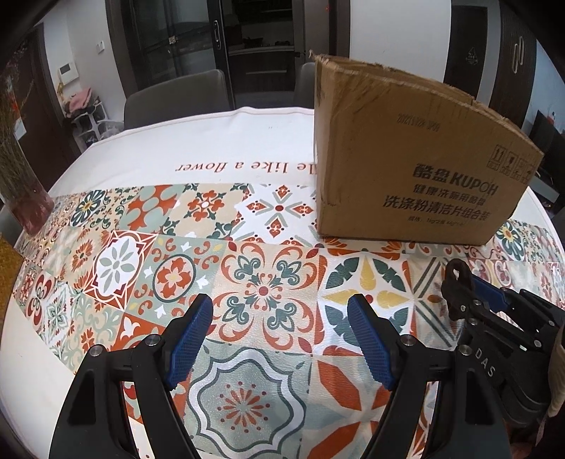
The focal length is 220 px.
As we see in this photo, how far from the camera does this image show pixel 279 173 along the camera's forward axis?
0.927ft

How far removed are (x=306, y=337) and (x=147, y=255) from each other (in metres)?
0.188

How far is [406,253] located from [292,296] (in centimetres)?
12.5

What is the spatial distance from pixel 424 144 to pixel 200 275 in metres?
0.215

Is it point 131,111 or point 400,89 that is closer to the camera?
point 400,89

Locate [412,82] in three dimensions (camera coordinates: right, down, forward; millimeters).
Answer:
(162, -193, 176)

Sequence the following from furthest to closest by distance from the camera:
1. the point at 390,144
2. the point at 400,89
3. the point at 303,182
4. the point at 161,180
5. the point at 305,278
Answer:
the point at 161,180, the point at 303,182, the point at 305,278, the point at 390,144, the point at 400,89

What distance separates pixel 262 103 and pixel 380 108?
9.286 feet

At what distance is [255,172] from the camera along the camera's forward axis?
28.6 cm

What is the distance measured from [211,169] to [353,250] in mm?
231

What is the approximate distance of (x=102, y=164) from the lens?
15.22 inches

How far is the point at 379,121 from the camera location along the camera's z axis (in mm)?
109

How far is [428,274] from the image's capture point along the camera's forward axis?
180 millimetres

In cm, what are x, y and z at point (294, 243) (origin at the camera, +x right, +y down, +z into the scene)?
(1.4, 0.3, 21.2)

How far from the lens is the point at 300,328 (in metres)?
0.162

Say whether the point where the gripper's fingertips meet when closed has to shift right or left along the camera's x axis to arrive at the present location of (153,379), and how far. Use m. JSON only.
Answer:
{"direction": "left", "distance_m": 0.041}

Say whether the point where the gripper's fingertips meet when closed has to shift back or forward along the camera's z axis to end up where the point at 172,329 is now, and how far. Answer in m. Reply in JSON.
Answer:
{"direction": "back", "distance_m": 0.051}

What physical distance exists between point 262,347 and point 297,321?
1.39 inches

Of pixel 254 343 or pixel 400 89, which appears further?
pixel 254 343

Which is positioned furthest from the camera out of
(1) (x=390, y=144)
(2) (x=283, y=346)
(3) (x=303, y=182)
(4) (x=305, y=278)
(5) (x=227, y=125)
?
(5) (x=227, y=125)

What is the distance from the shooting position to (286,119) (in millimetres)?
401

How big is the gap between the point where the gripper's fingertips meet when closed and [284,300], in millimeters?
49

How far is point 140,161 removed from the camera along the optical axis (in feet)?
1.159

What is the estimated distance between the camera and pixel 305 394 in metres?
0.129

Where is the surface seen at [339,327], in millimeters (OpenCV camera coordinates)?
(48, 70, 160)

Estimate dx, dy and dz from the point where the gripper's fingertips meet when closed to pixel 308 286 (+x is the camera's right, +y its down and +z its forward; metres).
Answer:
(0.025, 0.005, 0.053)

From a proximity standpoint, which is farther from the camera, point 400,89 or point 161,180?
point 161,180
